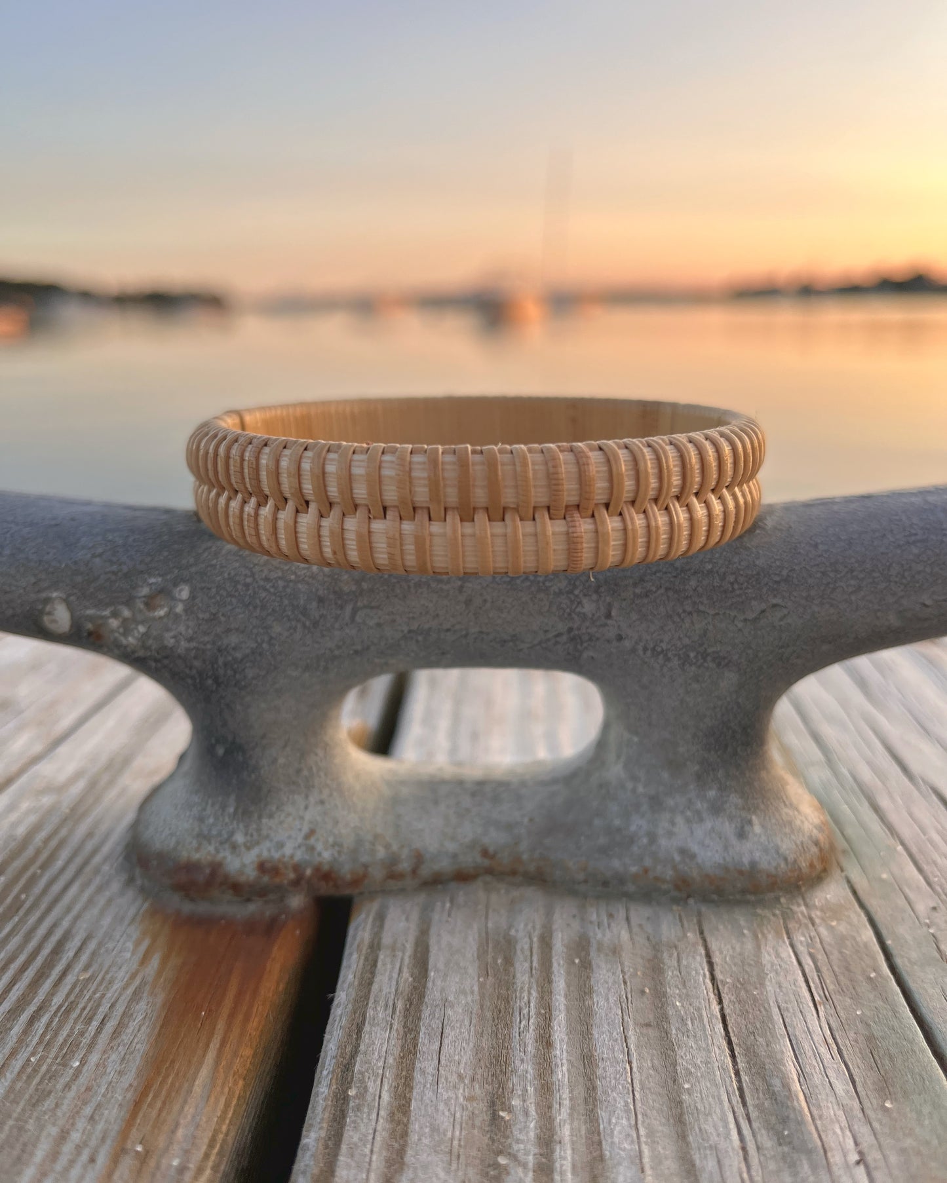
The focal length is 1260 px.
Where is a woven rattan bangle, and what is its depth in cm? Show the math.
Pixel: (476, 481)
Opposite edges: (196, 481), (755, 481)
Size in pixels = 755 - 196 = 559 px
Real size ≈ 7.1 cm
Depth = focal length × real size / size in pixels = 1260 × 7.1 / 559 = 16.0 cm
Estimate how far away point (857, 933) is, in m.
0.189
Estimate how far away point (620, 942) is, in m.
0.188
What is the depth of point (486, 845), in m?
0.204
